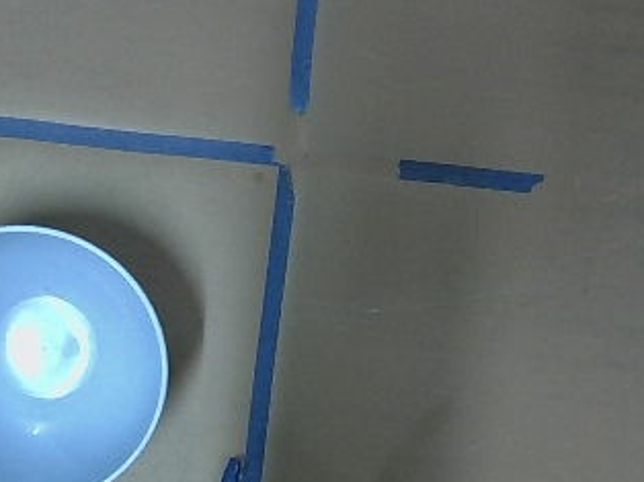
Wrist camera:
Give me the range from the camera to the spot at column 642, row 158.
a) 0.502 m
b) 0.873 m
a)
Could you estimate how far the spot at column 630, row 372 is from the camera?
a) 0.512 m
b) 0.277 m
a)
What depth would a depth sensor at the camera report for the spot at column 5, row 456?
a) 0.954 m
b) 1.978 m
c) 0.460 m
c)
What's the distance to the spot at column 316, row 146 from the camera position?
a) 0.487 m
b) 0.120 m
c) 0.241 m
a)
